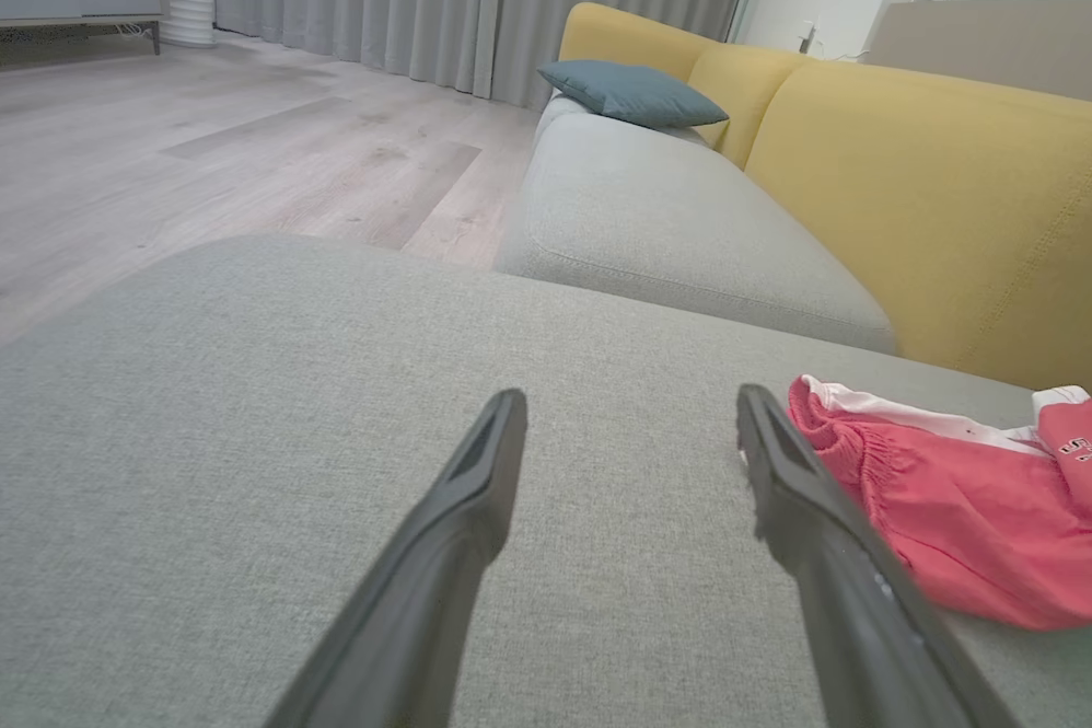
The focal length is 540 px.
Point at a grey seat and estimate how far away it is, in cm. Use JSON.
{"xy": [645, 222], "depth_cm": 73.1}
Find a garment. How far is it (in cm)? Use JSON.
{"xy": [1038, 529], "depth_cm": 27.0}
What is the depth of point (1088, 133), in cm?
60.5
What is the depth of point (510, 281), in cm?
47.2
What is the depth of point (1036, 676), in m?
0.24
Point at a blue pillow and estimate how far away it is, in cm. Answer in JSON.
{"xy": [630, 94], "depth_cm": 160.3}
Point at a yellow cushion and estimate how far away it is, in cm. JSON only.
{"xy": [1024, 211], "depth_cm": 63.9}
